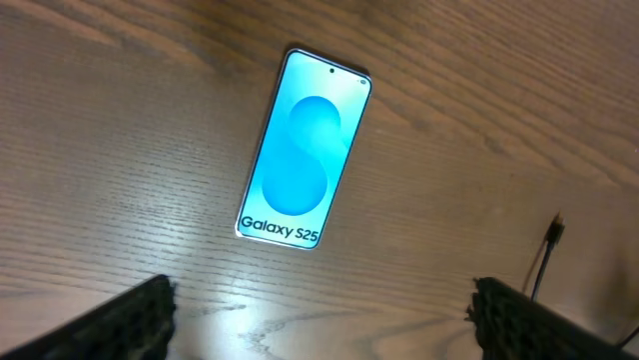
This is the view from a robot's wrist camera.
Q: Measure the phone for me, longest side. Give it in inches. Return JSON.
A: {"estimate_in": 5.8}
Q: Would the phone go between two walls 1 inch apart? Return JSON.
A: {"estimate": false}
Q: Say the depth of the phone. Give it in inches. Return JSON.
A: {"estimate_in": 9.5}
